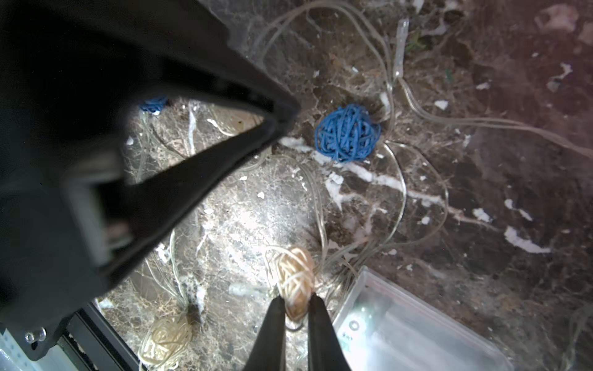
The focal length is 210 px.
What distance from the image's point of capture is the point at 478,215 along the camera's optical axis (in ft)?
0.367

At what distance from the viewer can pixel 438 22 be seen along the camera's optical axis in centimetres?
11.1

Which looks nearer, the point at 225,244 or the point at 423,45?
the point at 423,45

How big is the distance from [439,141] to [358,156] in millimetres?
48

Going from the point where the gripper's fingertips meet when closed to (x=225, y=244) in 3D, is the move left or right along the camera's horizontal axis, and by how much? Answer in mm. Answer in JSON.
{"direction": "left", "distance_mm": 49}

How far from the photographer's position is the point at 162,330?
14.7 centimetres

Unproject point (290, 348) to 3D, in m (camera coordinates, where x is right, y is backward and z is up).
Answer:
(-0.002, -0.141, -0.100)

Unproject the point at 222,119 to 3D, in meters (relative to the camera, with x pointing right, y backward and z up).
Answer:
(-0.048, -0.141, 0.045)

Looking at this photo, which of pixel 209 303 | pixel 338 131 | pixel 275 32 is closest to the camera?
pixel 338 131

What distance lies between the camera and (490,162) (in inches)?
4.30

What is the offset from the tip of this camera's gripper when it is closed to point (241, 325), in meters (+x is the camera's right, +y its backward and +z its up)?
(-0.038, -0.053, -0.039)

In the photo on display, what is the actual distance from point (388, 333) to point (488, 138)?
11.6 centimetres

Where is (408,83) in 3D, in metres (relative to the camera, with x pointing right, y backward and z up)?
(0.064, -0.115, 0.056)

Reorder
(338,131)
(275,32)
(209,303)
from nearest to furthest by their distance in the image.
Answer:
1. (338,131)
2. (275,32)
3. (209,303)

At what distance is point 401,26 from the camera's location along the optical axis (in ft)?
0.375

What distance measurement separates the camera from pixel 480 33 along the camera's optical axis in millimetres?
107

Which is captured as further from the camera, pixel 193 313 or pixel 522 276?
pixel 193 313

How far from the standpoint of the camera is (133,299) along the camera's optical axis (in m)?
0.169

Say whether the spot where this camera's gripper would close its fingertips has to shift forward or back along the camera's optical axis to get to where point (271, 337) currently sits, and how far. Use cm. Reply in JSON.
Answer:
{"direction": "back", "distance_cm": 2.7}

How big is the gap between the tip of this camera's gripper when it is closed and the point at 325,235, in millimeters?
47

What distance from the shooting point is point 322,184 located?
12.9cm

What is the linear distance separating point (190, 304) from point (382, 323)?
0.135 metres

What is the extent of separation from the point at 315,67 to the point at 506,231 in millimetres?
134

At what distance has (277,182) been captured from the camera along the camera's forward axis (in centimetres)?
13.6

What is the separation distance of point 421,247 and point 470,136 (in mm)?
62

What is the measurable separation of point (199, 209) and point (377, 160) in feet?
0.406
